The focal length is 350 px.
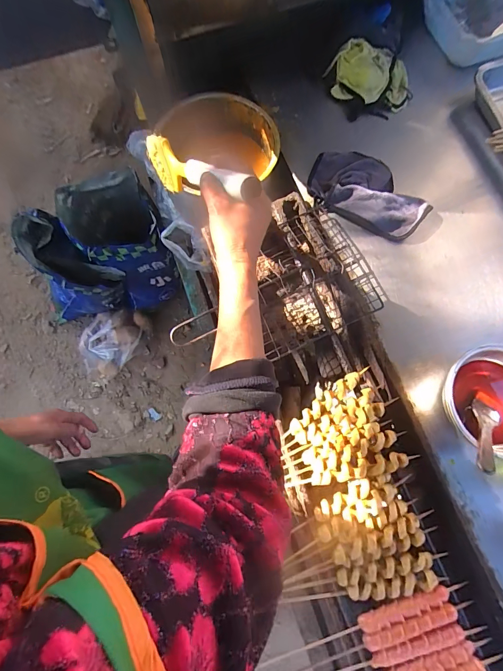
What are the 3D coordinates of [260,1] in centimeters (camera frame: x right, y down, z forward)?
(1.4, -52.0, 54.4)

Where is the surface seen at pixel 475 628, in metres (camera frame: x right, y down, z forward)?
(0.288, 0.378, 0.450)

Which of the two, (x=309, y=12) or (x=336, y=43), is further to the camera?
(x=336, y=43)

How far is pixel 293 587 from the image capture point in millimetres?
468

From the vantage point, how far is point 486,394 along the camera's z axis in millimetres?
533

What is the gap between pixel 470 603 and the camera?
460 mm

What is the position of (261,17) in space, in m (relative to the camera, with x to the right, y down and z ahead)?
(0.016, -0.530, 0.582)

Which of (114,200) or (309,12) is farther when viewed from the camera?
(114,200)

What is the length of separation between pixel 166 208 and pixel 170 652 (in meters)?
0.752

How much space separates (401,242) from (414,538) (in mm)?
461

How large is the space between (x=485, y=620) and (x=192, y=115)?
92.1 centimetres

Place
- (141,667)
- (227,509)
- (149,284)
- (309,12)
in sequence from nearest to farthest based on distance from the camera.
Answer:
1. (141,667)
2. (227,509)
3. (309,12)
4. (149,284)

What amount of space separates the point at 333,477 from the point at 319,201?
0.461 metres

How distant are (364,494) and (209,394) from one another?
325 mm

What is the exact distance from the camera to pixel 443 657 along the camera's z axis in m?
0.435

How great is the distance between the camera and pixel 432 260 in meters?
0.606

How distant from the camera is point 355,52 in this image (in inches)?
24.61

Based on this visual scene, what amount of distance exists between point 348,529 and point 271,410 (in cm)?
28.6

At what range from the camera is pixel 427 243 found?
611 mm

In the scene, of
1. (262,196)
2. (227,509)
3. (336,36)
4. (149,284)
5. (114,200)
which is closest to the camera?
(227,509)

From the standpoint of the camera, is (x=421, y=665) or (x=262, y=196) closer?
(x=262, y=196)

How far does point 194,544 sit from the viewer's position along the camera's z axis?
196 mm

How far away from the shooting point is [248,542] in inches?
8.87
